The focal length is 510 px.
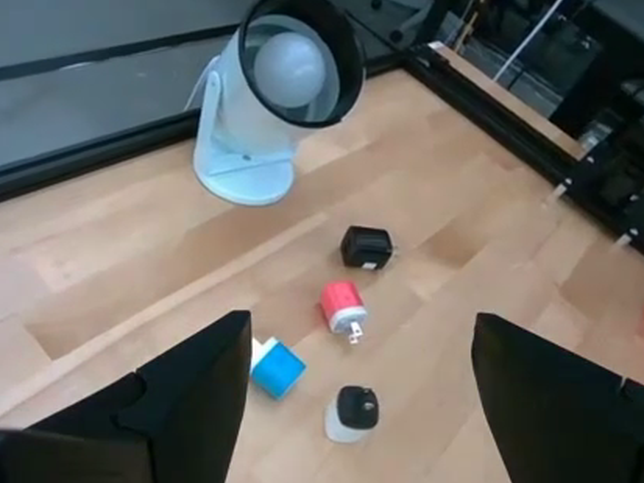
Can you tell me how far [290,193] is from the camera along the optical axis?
531mm

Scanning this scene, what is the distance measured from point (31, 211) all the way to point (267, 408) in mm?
249

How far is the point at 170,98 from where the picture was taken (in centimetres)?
197.0

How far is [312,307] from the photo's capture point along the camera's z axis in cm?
44.6

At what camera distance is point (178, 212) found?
460mm

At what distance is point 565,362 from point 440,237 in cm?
50.4

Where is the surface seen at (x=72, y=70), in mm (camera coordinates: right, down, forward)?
(-939, -642, 1872)

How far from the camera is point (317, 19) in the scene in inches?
16.43

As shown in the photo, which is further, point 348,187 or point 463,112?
point 463,112

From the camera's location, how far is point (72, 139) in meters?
1.648

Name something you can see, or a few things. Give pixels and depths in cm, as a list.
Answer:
- blue block [276,366]: 36.1 cm
- black block [367,245]: 47.8 cm
- red charger [345,306]: 42.3 cm

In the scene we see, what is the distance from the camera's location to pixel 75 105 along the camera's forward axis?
1758 millimetres

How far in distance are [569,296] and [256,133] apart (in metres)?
0.414

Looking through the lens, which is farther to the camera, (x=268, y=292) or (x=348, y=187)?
(x=348, y=187)

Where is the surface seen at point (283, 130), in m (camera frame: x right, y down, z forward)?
(-0.031, -0.089, 0.401)

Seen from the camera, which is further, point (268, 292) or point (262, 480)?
point (268, 292)

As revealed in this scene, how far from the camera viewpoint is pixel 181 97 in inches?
78.70

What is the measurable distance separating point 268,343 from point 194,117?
0.277 meters
